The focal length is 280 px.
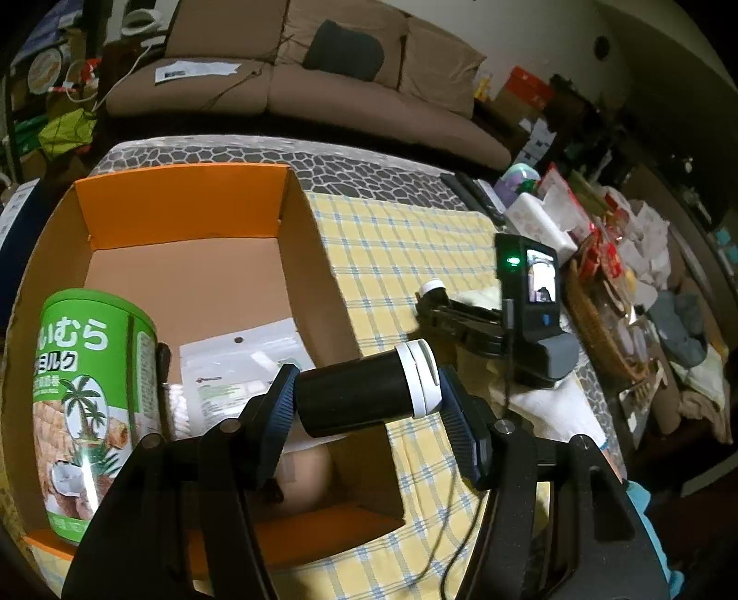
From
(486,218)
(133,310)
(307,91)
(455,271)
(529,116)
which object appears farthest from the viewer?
(529,116)

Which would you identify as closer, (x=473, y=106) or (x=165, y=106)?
(x=165, y=106)

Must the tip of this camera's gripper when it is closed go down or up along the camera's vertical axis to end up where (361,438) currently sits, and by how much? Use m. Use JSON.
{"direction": "down", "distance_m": 0.053}

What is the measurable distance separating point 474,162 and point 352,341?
134.5cm

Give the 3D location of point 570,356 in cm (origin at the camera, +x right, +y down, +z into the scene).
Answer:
(16.7, 4.8, 18.6)

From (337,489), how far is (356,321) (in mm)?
164

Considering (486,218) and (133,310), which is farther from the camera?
(486,218)

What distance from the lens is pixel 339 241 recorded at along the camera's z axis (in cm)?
35.1

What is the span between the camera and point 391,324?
1.003 ft

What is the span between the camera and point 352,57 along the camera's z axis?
0.933 m

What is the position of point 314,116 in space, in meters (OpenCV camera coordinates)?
(-0.174, -0.614, 0.810)

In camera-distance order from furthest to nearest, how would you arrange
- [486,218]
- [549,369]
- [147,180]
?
[486,218] → [147,180] → [549,369]

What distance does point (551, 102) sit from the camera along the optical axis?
4.943ft

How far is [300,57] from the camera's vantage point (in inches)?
34.79

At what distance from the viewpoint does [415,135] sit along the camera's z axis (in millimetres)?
994

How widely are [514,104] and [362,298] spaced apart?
86.49 inches

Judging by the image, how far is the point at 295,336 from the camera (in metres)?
0.226

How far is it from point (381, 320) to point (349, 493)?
0.178m

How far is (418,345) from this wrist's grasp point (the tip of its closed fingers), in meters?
0.032

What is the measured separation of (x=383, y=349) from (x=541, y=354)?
155mm

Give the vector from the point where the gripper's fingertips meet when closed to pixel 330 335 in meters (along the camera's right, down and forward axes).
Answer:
(-0.025, -0.009, 0.068)

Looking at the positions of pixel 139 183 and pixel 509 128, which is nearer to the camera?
pixel 139 183

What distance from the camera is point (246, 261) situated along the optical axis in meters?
0.275

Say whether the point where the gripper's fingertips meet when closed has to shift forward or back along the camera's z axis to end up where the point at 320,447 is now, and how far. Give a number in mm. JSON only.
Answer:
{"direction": "forward", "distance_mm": 71}

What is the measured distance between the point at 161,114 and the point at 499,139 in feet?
5.255

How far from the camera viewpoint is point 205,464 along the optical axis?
0.179 feet

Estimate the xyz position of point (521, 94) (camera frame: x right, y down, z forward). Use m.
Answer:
(1.159, -1.513, 1.479)
